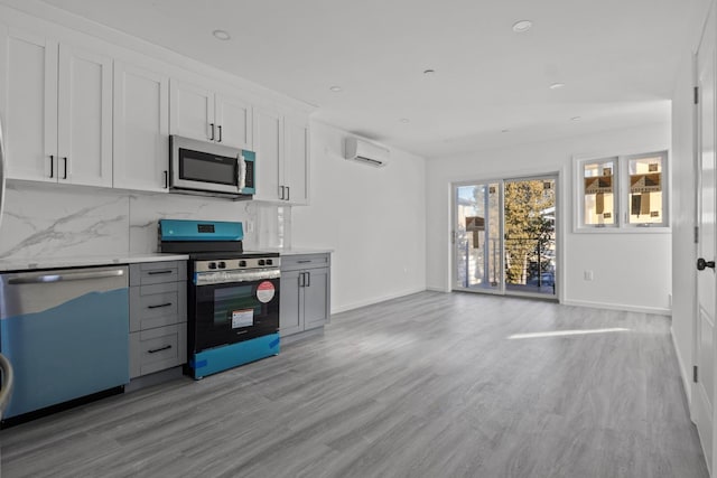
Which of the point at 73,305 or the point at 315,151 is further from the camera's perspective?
the point at 315,151

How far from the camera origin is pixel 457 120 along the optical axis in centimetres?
486

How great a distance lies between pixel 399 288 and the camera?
6473mm

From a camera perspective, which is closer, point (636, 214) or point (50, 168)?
point (50, 168)

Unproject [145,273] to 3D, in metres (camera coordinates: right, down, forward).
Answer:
(-1.48, 0.24, 2.72)

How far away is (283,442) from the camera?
2.05 m

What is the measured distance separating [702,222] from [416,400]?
190cm

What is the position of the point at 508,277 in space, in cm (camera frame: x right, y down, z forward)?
(245, 62, 643)

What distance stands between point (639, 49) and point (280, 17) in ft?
8.98

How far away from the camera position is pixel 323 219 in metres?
5.02

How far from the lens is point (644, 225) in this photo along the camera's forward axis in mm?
5191

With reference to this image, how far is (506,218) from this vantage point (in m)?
6.40

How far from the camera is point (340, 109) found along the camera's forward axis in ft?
14.6

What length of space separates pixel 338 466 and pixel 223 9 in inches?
108

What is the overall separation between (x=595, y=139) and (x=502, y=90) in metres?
2.47

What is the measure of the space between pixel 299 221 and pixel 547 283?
3.99m

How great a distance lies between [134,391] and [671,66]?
4.93 metres

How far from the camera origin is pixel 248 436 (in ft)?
6.93

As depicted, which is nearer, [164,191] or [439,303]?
[164,191]

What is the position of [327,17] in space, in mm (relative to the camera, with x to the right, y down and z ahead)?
(-206, -1483, 2625)

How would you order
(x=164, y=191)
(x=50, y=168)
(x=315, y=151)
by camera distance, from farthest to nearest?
(x=315, y=151) → (x=164, y=191) → (x=50, y=168)

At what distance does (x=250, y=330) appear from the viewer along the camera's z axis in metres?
3.25

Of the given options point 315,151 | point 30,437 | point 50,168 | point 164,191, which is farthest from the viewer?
point 315,151
